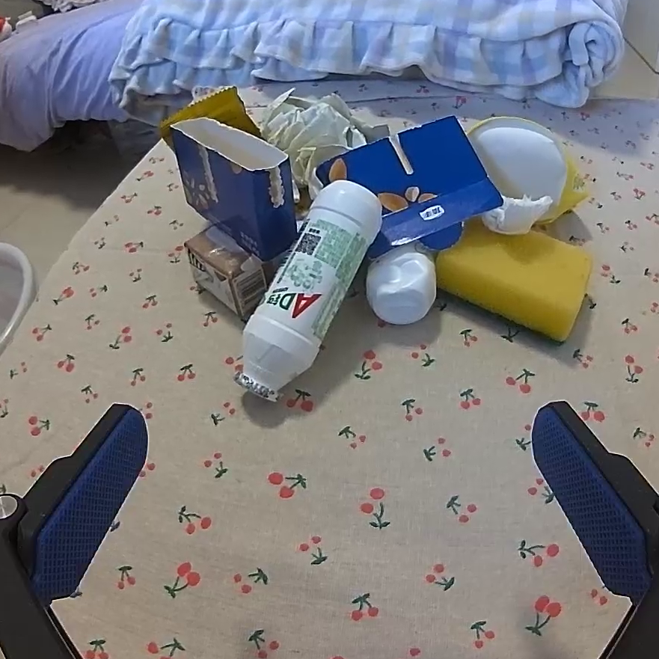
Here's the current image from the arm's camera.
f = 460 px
1. Using the blue flattened box at column 414, row 179 as the anchor, say whether the torn blue carton at column 238, row 191 is right or left of it in the image.
(1) right
(2) left
2
2. Does the white plastic bottle at column 313, row 285 need to move down or up in the image so that it reaches the blue flattened box at column 414, row 179?
(1) up
(2) down
1
3. The yellow sponge at column 515, row 277 doesn't move. Which way, right or left, does the small brown carton at column 224, row 268 need to travel in the image to reach it?
(1) left
(2) right
2
4. Is the white plastic bottle at column 313, row 285 too wide relative to a 7 centimetres gripper opening?
(1) Yes
(2) No
2
5. So if the cherry-print cloth at column 414, row 497 were to go to where the yellow sponge at column 515, row 277 is, what's that move in the camera's left/right, up/down and forward/back?
(1) 6.3 centimetres left, then 9.8 centimetres up, then 5.5 centimetres forward
(2) 6.3 centimetres left, then 9.8 centimetres down, then 5.5 centimetres forward
(3) 6.3 centimetres right, then 9.8 centimetres up, then 5.5 centimetres forward
(4) 6.3 centimetres right, then 9.8 centimetres down, then 5.5 centimetres forward
3
6. State whether the white plastic bottle at column 313, row 285 lies to the right or left of the cherry-print cloth at column 414, row 497 as seen in the image.
(1) left
(2) right
1
7. Up or down in the image: which way must the cherry-print cloth at column 414, row 497 move to reach the torn blue carton at column 238, row 191?
(1) down
(2) up
2
8. Hey, in this wrist-cam shot, is the small brown carton at column 224, row 268 down or up from the cherry-print cloth at column 414, row 497?
(1) up
(2) down
1
